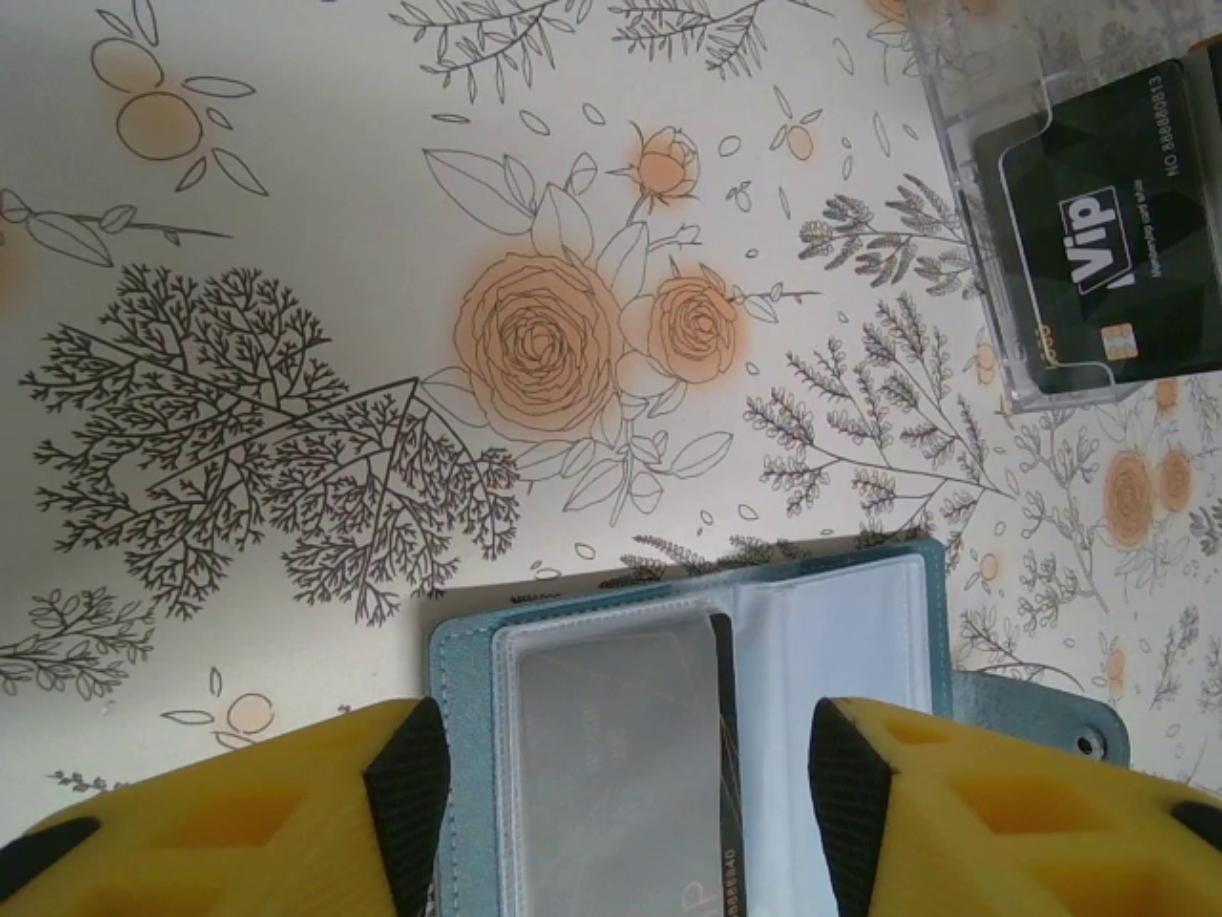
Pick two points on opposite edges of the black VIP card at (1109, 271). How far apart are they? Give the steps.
Real size ≈ 8.7 cm
Opposite edges: (1079, 98), (1129, 380)
Size in the image = √((1129 - 1079)² + (380 - 98)²) = 286 px
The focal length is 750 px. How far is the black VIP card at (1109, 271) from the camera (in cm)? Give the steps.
Depth = focal length · real size / size in the image = 750 · 8.7 / 286 = 22.8 cm
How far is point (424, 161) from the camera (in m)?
0.148
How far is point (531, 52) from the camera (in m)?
0.161
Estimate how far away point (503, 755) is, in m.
0.145
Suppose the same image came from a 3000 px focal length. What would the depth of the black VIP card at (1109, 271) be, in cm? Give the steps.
Depth = focal length · real size / size in the image = 3000 · 8.7 / 286 = 91.3 cm
